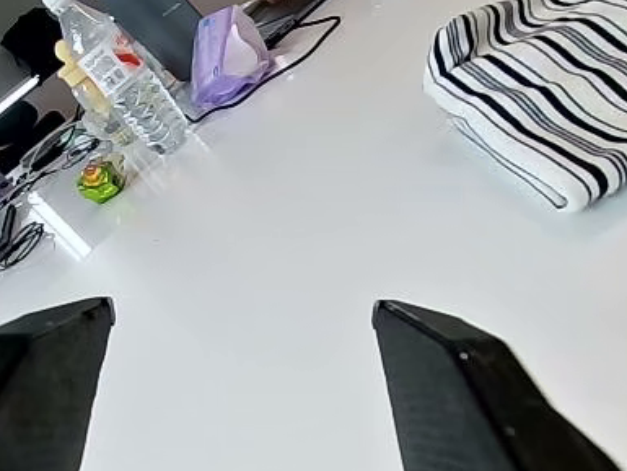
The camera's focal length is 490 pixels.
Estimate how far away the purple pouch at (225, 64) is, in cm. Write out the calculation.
Physical size ≈ 11.5 cm
Endpoints: (202, 20), (241, 94)
Size in pixels = sqrt((241 - 202)^2 + (94 - 20)^2) = 84 px
Depth = focal length * physical size / size in pixels = 490 * 11.5 / 84 = 67.1 cm
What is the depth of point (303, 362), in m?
0.230
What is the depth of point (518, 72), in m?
0.252
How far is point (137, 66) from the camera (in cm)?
58.9
